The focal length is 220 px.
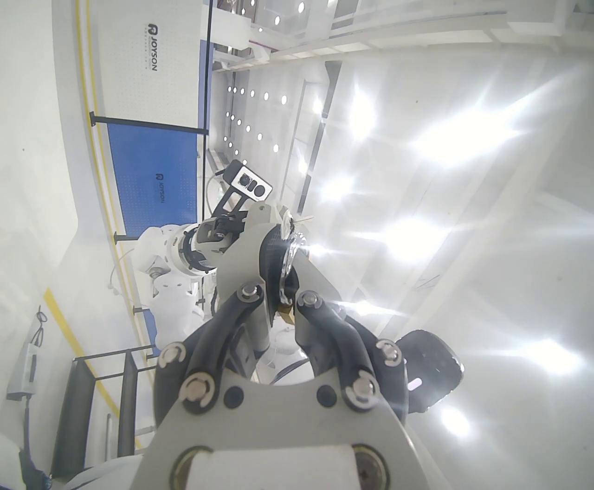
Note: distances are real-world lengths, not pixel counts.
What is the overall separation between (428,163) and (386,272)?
1.550 meters

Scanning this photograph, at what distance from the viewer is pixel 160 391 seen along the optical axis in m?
0.065

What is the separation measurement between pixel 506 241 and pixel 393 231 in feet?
4.091

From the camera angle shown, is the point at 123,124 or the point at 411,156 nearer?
the point at 123,124

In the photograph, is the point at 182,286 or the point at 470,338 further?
the point at 470,338

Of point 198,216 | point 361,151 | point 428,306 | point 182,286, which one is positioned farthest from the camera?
point 361,151

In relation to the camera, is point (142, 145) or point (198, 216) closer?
point (142, 145)

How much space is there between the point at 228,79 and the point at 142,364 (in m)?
7.743

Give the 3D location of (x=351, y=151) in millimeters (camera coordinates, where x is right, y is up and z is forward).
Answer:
(1067, 1587, 3713)

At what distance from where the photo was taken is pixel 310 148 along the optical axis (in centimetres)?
469.3

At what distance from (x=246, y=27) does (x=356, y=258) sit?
516.8 centimetres

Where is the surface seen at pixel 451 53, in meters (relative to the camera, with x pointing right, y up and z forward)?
(1.943, 2.282, 2.417)

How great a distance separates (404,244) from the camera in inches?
118.31

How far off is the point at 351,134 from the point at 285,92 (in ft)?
9.048

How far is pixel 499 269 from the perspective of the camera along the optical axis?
85.38 inches

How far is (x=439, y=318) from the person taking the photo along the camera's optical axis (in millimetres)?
2664

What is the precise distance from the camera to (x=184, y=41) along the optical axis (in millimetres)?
2062

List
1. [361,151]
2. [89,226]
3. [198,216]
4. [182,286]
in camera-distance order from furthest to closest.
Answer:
[361,151], [198,216], [89,226], [182,286]

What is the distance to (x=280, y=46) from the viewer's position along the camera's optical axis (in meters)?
4.870

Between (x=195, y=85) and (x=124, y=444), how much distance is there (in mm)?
3190

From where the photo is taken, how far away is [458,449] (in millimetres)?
2376

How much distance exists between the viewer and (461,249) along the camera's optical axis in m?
2.477

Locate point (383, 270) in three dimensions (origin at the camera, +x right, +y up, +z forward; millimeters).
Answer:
(1417, -383, 3300)
